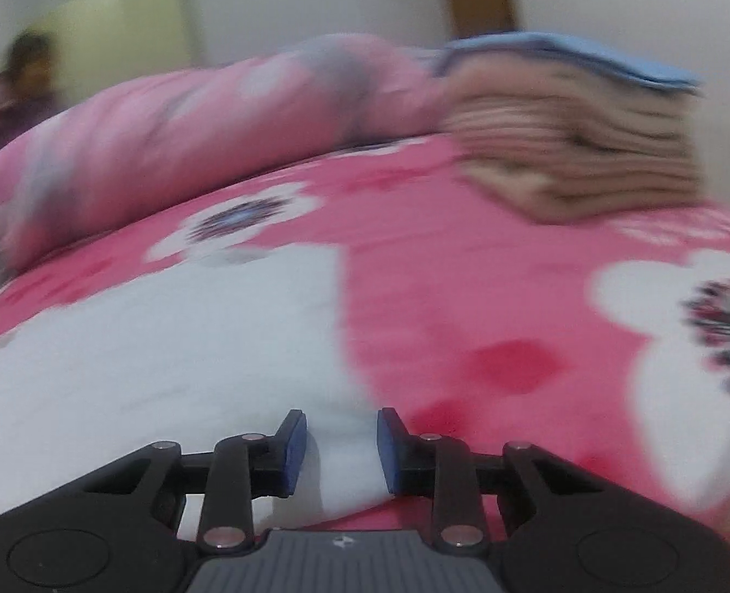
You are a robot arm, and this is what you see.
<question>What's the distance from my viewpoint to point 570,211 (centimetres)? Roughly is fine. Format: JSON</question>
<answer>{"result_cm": 35}</answer>
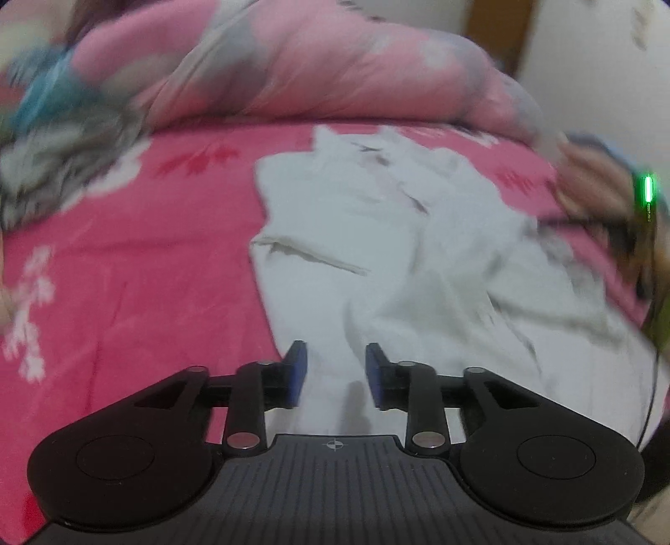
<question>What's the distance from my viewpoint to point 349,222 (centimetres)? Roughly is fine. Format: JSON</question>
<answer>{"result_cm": 33}</answer>
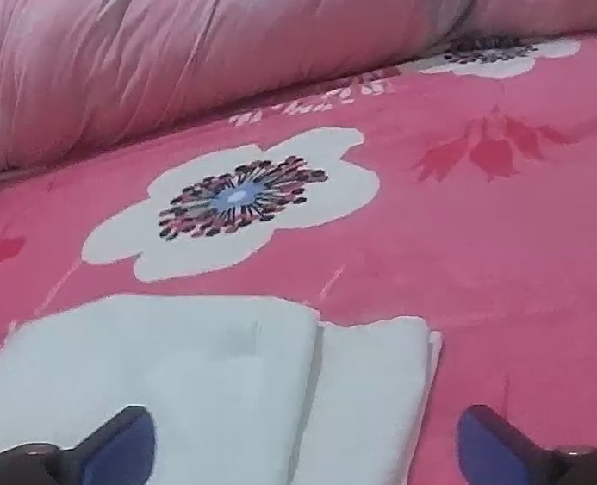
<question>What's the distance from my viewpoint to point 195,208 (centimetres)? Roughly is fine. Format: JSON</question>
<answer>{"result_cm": 52}</answer>
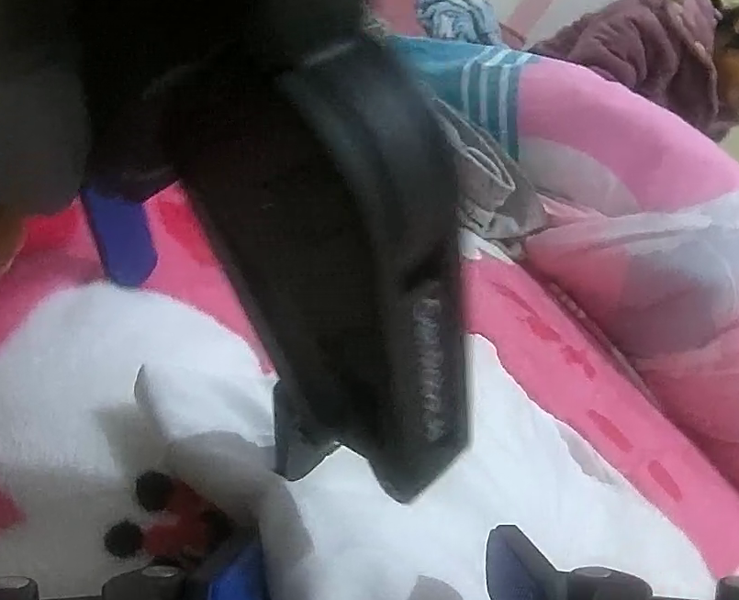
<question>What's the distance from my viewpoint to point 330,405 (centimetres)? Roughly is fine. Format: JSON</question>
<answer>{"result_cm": 13}</answer>
